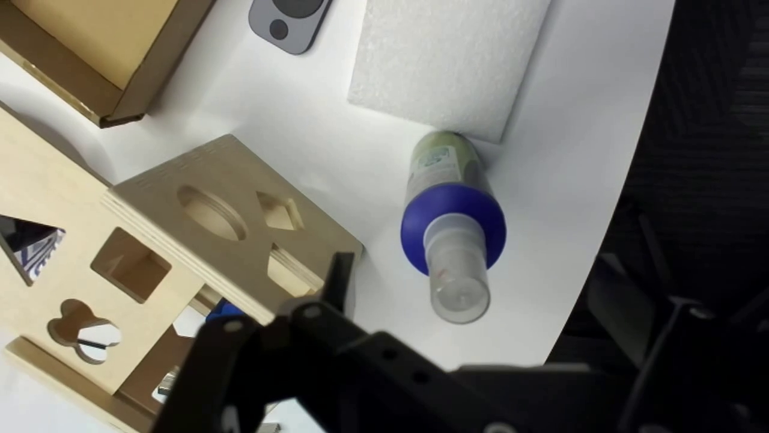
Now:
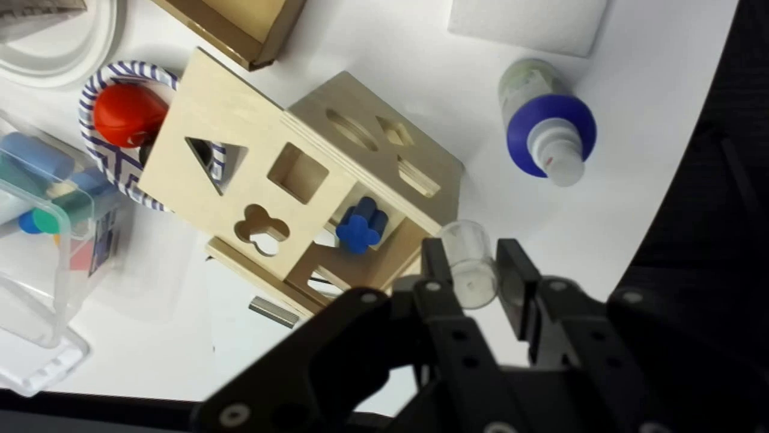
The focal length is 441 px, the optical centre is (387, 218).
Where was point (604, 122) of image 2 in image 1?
[516, 210]
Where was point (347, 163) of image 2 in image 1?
[190, 261]
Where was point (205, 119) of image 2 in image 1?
[7, 192]
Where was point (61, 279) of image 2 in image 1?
out of view
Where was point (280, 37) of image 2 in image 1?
[151, 90]
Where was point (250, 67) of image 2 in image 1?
[101, 123]
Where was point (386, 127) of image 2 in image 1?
[272, 203]
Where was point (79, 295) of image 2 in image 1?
out of view
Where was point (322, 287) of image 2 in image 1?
hidden
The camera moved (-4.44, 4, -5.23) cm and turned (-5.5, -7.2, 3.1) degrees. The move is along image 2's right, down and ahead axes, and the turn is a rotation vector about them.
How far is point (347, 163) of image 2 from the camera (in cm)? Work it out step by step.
Match in image 1: (190, 261)
Lens distortion: small
Corrected for the turn = (190, 261) rotated by (5.5, 7.2, -3.1) degrees = (255, 226)
Shift in x = 255 - 347 = -92 px
Pixels from centre = 255 - 387 = -132 px
Depth = (focal length · move right - pixels from centre · move ahead) / shift = (441 · (-4.44) - (-132) · (-5.23)) / (-92) = (-1958.04 - 690.36) / (-92) = -2648.4 / (-92) = 28.8 cm
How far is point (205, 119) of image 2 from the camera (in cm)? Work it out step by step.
Match in image 1: (7, 192)
Lens distortion: small
Corrected for the turn = (7, 192) rotated by (5.5, 7.2, -3.1) degrees = (90, 171)
Shift in x = 90 - 205 = -115 px
Pixels from centre = 90 - 387 = -297 px
Depth = (focal length · move right - pixels from centre · move ahead) / shift = (441 · (-4.44) - (-297) · (-5.23)) / (-115) = (-1958.04 - 1553.31) / (-115) = -3511.35 / (-115) = 30.5 cm
